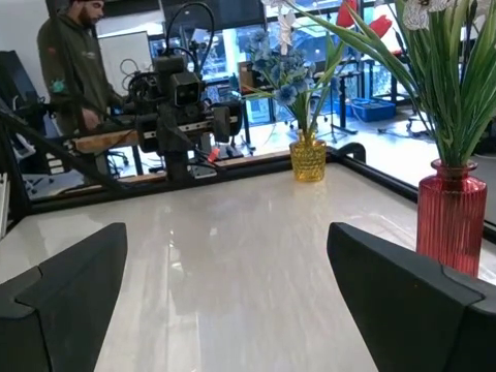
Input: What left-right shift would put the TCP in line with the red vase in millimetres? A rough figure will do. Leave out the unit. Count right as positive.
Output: 211
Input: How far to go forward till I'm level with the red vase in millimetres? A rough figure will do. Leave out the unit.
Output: 180
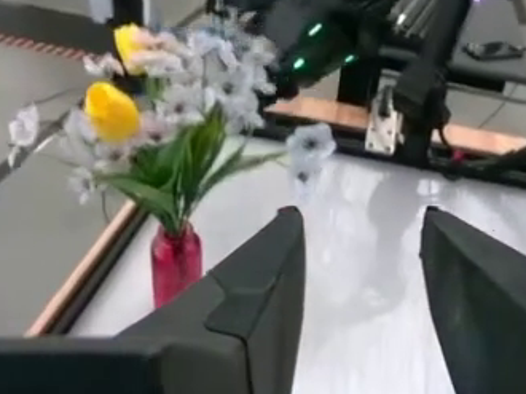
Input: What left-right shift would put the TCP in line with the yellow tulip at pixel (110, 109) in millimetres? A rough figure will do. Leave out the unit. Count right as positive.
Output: -159
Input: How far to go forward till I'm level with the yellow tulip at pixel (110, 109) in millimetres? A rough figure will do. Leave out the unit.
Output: 254
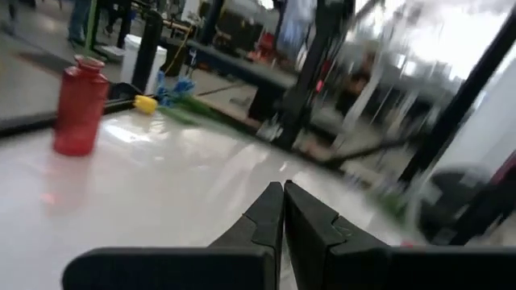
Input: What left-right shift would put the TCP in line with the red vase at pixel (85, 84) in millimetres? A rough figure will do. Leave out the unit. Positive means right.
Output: -239
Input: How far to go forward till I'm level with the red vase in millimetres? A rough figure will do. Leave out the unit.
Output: 247
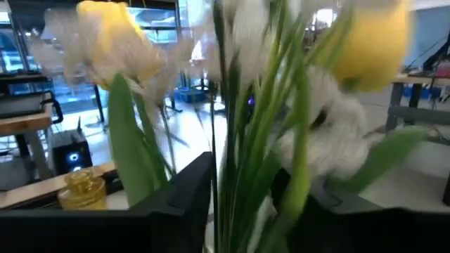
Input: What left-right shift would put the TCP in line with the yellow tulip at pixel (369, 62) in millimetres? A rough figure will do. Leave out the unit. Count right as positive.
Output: 51
